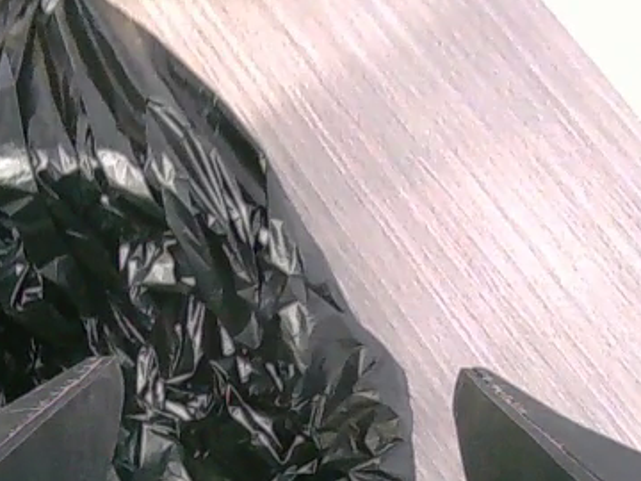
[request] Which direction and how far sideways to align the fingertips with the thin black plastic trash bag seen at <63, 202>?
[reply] Approximately 0.072 m left.
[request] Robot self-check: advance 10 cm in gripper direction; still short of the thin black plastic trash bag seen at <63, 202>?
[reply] No
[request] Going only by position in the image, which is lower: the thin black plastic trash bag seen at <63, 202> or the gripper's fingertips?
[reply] The gripper's fingertips are lower in the image.
